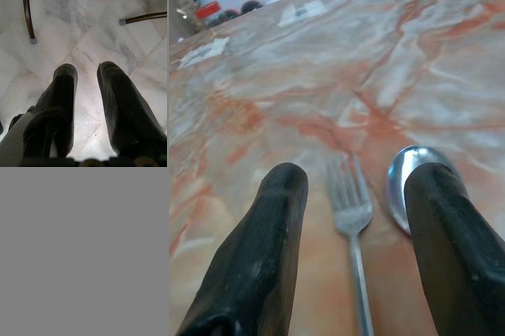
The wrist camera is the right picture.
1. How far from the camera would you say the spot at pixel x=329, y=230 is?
From the look of it, the spot at pixel x=329, y=230 is 0.169 m from the camera.
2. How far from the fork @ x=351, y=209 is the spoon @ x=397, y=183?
The fork @ x=351, y=209 lies at a distance from the spoon @ x=397, y=183 of about 0.033 m.
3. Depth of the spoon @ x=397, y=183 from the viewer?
The spoon @ x=397, y=183 lies at roughly 0.163 m from the camera.
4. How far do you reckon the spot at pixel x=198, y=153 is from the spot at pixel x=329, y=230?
distance from the spot at pixel x=198, y=153 to the spot at pixel x=329, y=230 is roughly 0.189 m
